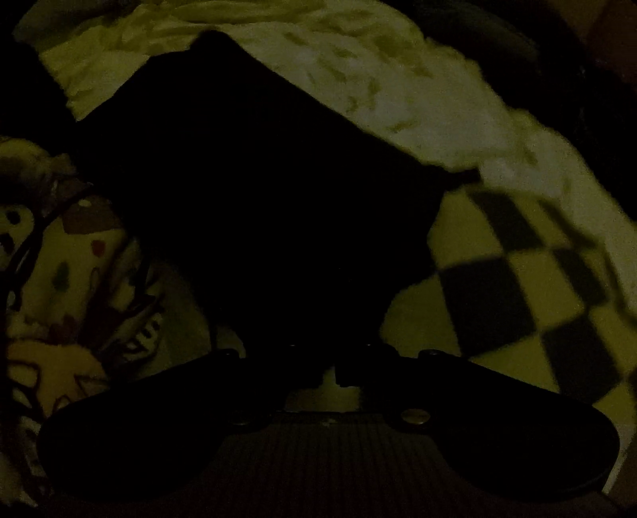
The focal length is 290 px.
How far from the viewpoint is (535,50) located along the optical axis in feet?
1.02

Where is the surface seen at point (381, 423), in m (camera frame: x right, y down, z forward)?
(0.013, 0.034, 0.058)

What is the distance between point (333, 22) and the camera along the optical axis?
1.478 feet

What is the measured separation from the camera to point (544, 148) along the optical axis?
1.117 ft

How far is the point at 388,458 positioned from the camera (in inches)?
1.88

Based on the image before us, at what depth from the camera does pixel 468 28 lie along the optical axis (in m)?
0.35

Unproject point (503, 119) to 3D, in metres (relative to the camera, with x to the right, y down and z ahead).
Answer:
(0.270, -0.221, 0.356)

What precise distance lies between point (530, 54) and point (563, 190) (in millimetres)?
237

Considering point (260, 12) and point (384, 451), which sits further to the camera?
point (260, 12)

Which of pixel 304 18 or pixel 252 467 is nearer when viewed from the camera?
pixel 252 467

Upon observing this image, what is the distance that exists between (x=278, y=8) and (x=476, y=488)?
71.8 centimetres

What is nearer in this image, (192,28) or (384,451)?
(384,451)

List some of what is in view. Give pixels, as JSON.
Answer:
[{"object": "black garment", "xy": [259, 179]}, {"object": "printed cloth", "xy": [71, 258]}, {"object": "bedspread", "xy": [398, 87]}]

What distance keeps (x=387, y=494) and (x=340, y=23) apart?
2.153 feet

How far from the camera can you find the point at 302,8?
45.4 cm

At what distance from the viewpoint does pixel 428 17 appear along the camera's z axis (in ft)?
1.24

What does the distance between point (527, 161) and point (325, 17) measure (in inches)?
18.29

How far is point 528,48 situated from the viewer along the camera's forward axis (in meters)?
0.31
